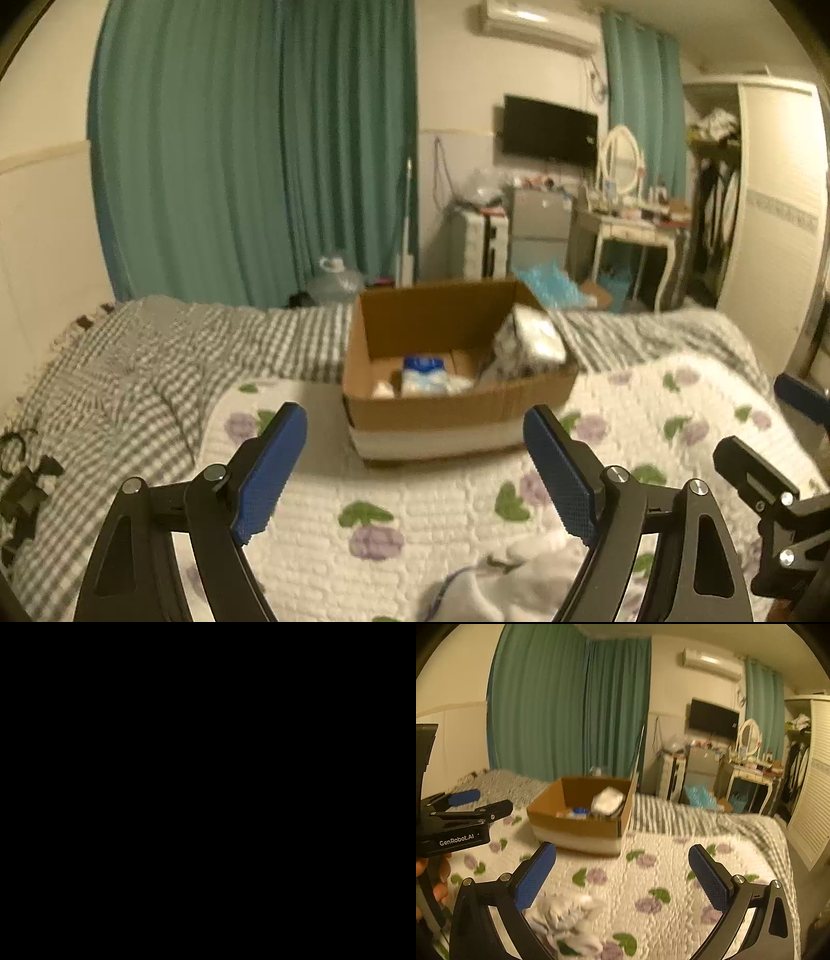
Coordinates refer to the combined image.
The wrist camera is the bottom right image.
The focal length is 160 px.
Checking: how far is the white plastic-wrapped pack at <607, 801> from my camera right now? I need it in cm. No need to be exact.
31 cm
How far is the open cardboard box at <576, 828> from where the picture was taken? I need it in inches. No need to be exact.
12 in
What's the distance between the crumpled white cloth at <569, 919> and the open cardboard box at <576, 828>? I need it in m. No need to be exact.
0.17 m
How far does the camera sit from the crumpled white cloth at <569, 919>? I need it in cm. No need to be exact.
17 cm
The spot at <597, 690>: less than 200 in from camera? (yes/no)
Yes
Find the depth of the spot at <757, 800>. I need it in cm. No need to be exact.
179 cm
